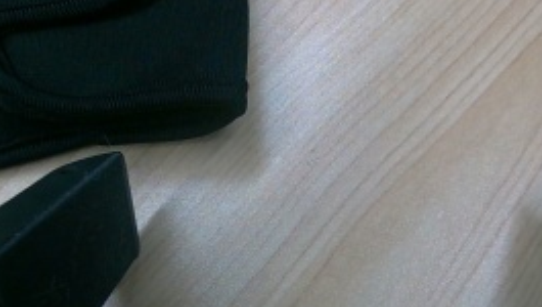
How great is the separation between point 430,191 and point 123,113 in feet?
0.229

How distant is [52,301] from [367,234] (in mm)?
60

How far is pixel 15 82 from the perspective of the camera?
0.327ft

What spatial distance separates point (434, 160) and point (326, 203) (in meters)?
0.028

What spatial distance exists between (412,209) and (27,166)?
8.9 cm

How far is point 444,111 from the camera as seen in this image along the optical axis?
4.18 inches

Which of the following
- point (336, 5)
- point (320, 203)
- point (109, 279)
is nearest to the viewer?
point (109, 279)

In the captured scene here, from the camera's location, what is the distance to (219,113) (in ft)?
0.327

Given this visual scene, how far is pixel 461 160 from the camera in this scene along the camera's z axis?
0.101 metres

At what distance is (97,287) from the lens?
0.073 m

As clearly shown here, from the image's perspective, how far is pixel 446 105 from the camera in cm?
10.7

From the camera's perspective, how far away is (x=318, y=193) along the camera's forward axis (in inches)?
3.96

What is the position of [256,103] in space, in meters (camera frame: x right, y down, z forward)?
(-0.003, -0.012, 0.112)

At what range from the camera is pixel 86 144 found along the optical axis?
0.355ft

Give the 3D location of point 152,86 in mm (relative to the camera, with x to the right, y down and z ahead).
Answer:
(-25, -14, 99)

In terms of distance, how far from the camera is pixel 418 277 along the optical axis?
9.1 cm

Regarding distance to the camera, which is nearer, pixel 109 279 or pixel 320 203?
pixel 109 279

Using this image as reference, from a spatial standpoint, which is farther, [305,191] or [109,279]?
[305,191]

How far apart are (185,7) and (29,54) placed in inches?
1.35

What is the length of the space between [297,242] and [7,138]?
6.9cm

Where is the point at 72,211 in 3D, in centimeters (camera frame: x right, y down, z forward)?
(-2.9, 0.9, 6.9)

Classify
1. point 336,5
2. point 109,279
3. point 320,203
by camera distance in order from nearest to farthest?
point 109,279
point 320,203
point 336,5

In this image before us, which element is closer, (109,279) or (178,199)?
(109,279)
